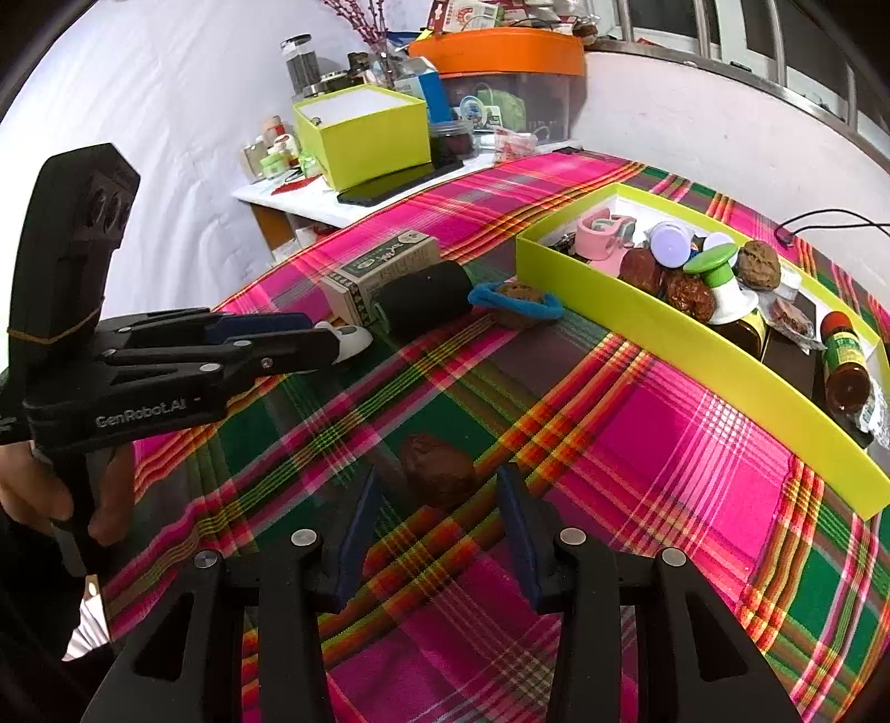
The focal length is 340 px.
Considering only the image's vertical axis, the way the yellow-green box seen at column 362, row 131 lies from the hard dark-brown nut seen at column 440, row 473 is up.
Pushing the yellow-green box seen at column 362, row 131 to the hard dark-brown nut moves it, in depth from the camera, closer
